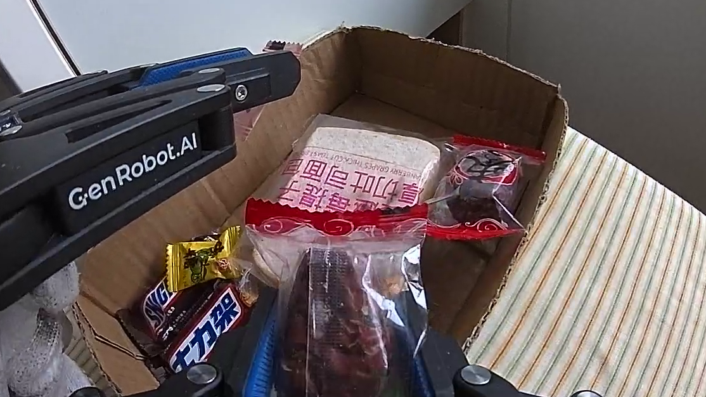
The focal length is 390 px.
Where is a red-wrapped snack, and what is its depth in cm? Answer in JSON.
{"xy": [347, 271], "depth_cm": 9.4}
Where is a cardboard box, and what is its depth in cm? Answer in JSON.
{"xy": [368, 74], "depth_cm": 28.6}
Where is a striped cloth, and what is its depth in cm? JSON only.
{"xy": [628, 297], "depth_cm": 17.8}
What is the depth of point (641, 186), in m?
0.216
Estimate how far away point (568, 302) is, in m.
0.186
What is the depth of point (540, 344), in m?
0.177
